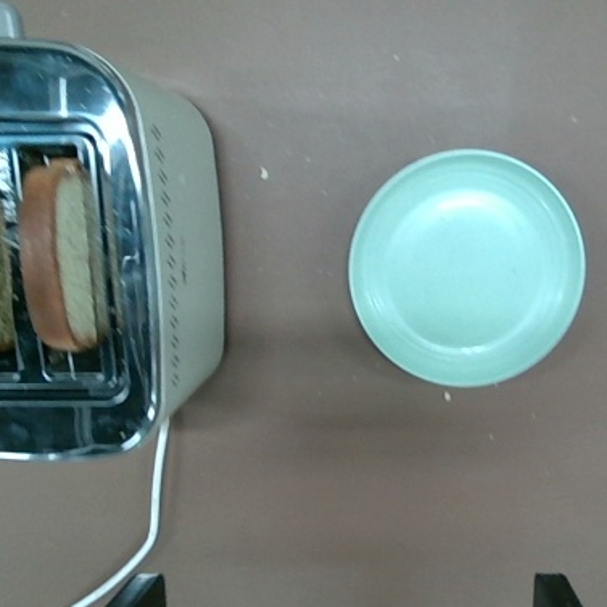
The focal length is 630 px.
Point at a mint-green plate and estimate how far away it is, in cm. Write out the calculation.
Pixel: (467, 248)
Edge pixels: (350, 268), (585, 268)
Size in the image = 585 - 350 = 235 px
Real size ≈ 19.8 cm
Depth = focal length × real size / size in the image = 630 × 19.8 / 235 = 53.1 cm
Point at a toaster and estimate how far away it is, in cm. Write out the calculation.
Pixel: (2, 102)
Edge pixels: (33, 41), (69, 457)
Size in the image = √((69 - 33)² + (457 - 41)²) = 418 px
Real size ≈ 24.4 cm
Depth = focal length × real size / size in the image = 630 × 24.4 / 418 = 36.8 cm
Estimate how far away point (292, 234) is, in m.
0.541
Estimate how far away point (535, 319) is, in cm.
54.9
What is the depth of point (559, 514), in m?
0.607
